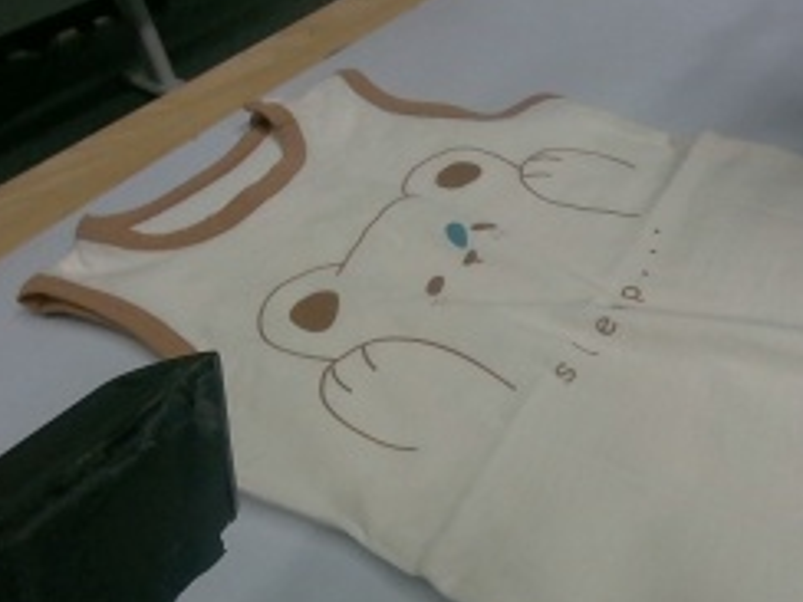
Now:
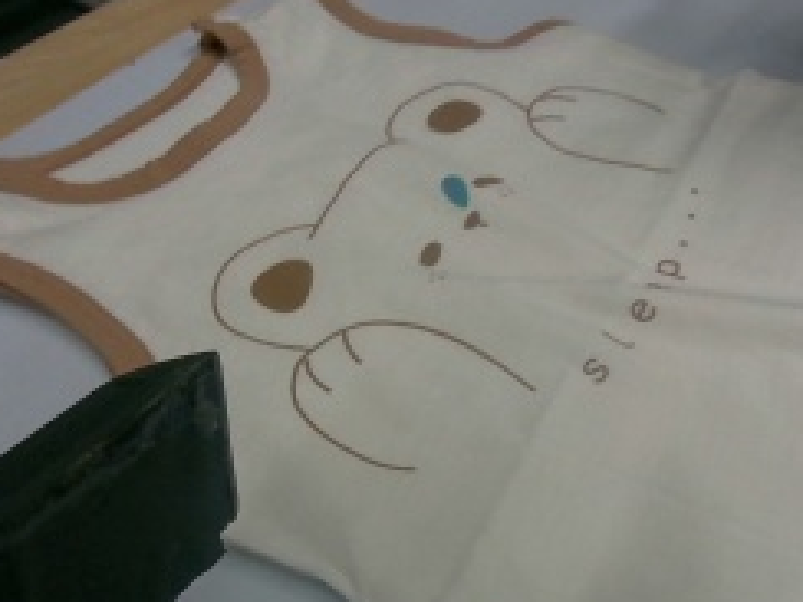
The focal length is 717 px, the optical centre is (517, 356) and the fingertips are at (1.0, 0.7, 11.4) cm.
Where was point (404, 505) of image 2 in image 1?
[407, 475]
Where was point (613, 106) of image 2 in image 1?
[592, 164]
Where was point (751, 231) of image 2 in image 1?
[703, 262]
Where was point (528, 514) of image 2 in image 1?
[505, 481]
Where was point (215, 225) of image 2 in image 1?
[261, 265]
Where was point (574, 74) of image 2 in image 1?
[560, 138]
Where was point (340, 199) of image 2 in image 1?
[363, 243]
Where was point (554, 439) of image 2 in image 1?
[529, 425]
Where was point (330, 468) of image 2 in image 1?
[350, 448]
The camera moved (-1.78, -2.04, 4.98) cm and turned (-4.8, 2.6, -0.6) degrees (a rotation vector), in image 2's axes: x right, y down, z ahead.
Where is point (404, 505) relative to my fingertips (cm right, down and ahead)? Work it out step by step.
Match in image 1: (407, 475)
Lens distortion: small
With the camera's turn undone = (407, 475) rotated by (4.8, -2.6, 0.6) degrees = (374, 413)
Parallax in y = 413 - 505 = -92 px
Pixels from centre = 413 - 356 = 57 px
Depth = (focal length * move down - pixels from centre * move ahead) / parallax = (717 * (-2.04) - 57 * 4.98) / (-92) = (-1462.68 - 283.86) / (-92) = -1746.54 / (-92) = 19.0 cm
Right of the camera = (x - centre x) * depth / focal length = (404 - 517) * 19.0 / 717 = -3.0 cm
Down from the camera = (y - centre y) * depth / focal length = (505 - 356) * 19.0 / 717 = 3.9 cm
From the fingertips = (right, down, depth) - fingertips = (-3.0, 3.9, 19.0) - (1.0, 0.7, 11.4) = (-4.0, 3.2, 7.6) cm
Would the fingertips close on that exact spot? no
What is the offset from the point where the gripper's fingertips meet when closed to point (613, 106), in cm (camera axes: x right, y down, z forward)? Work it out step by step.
Match in image 1: (592, 164)
Lens distortion: small
With the camera's turn undone = (592, 164) rotated by (4.8, -2.6, 0.6) degrees = (563, 100)
Parallax in x = 563 - 613 = -50 px
Pixels from centre = 563 - 517 = 46 px
Depth = (focal length * move right - pixels from centre * move ahead) / parallax = (717 * (-1.78) - 46 * 4.98) / (-50) = (-1276.26 - 229.08) / (-50) = -1505.34 / (-50) = 30.1 cm
Right of the camera = (x - centre x) * depth / focal length = (613 - 517) * 30.1 / 717 = 4.0 cm
Down from the camera = (y - centre y) * depth / focal length = (106 - 356) * 30.1 / 717 = -10.5 cm
From the fingertips = (right, down, depth) - fingertips = (4.0, -10.5, 30.1) - (1.0, 0.7, 11.4) = (3.0, -11.2, 18.7) cm
Would the fingertips close on that exact spot? no
